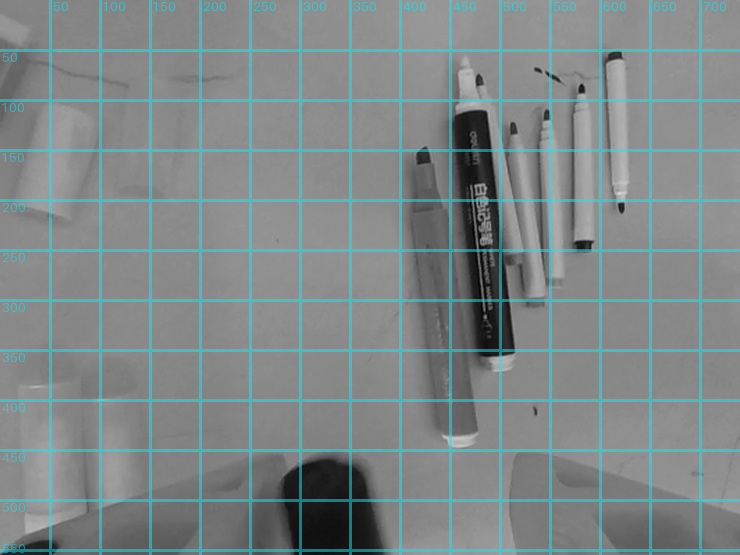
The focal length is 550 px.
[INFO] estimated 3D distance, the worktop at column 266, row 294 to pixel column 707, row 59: 33.6 cm
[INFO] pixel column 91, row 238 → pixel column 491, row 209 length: 15.3 cm
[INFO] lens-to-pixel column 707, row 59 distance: 34.9 cm
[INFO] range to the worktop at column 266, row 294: 19.8 cm
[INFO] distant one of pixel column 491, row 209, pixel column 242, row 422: pixel column 491, row 209
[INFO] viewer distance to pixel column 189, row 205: 18.6 cm
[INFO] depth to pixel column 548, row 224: 26.3 cm
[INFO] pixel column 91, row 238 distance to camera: 17.1 cm
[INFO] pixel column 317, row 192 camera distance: 20.9 cm
